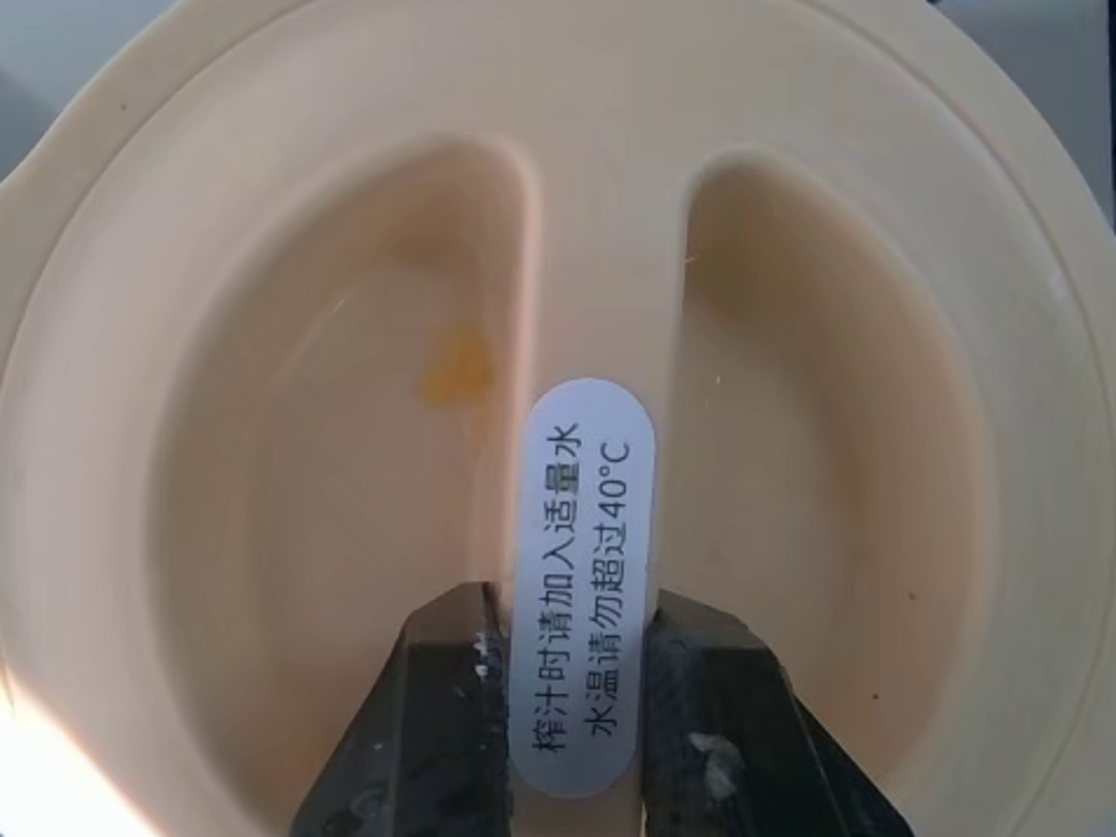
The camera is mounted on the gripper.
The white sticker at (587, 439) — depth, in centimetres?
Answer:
About 8.8 centimetres
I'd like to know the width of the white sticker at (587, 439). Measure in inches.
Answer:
About 0.5 inches
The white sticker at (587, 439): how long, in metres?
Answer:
About 0.040 metres
